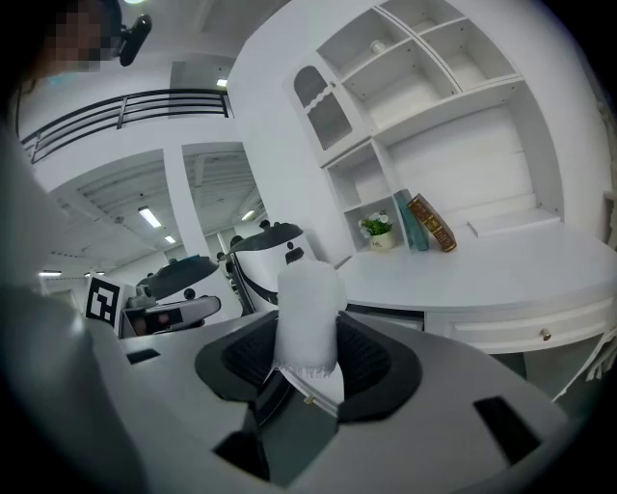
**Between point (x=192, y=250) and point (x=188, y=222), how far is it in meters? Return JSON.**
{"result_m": 0.273}

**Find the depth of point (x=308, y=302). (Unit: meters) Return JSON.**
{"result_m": 0.083}

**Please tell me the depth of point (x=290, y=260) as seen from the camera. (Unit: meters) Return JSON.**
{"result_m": 0.940}

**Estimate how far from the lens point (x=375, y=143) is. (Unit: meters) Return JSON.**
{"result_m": 0.496}

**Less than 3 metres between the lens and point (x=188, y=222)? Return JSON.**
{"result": true}

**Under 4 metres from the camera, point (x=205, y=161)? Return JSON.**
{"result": true}

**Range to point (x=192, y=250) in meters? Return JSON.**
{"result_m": 1.147}

